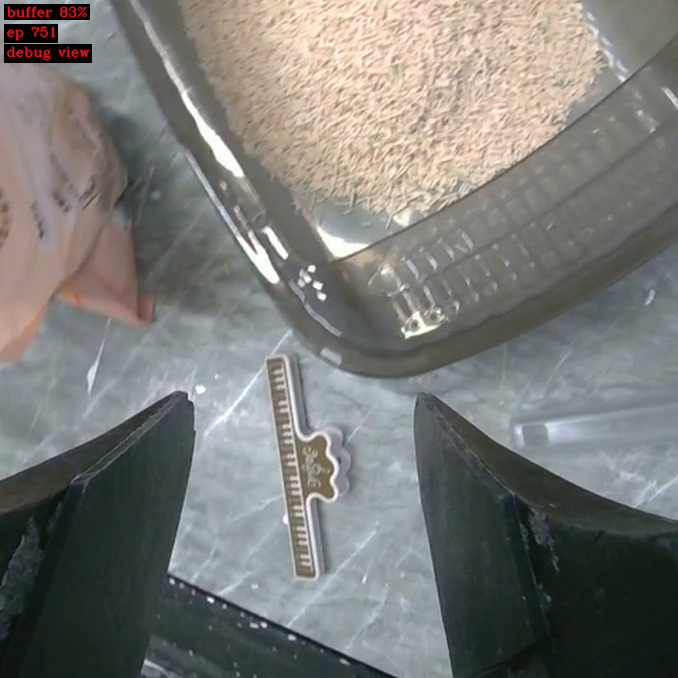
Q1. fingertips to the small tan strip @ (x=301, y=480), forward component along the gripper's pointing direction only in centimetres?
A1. About 7.7 centimetres along the axis.

